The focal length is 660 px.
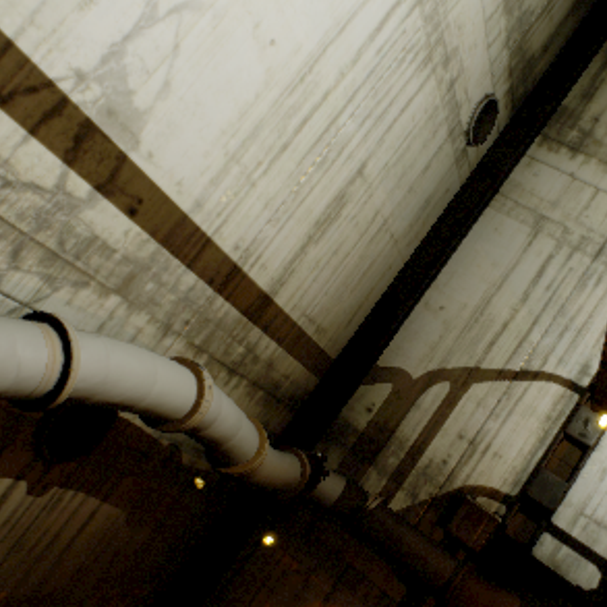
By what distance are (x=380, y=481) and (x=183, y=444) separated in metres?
2.94

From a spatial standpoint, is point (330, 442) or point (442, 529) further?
point (330, 442)

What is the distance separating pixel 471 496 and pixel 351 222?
4.07m

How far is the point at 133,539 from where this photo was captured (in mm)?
8401

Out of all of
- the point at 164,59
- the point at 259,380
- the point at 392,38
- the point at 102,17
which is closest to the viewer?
the point at 102,17

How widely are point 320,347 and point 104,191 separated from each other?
4628mm

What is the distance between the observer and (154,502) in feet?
27.4

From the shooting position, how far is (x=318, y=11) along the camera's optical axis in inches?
250

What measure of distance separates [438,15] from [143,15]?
13.2ft

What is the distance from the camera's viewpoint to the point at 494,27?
8.89m

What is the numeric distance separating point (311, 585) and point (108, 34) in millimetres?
7318

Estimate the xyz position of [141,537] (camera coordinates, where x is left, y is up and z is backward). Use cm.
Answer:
(194, -293, -851)

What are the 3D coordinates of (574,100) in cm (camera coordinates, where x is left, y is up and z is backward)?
(-457, 339, -1070)

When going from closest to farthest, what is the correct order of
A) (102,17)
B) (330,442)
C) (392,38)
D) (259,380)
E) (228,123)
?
(102,17)
(228,123)
(392,38)
(259,380)
(330,442)

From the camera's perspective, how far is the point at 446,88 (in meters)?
8.72

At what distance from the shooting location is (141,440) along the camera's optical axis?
24.8 feet

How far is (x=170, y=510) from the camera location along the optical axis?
8.72 meters

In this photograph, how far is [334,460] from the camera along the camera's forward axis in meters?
9.78

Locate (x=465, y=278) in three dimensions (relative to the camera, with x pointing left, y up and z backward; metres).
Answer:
(-2.57, 0.38, -10.16)

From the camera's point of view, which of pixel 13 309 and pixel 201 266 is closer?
pixel 13 309

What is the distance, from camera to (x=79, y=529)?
24.6 ft

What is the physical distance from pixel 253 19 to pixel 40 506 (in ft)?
16.3
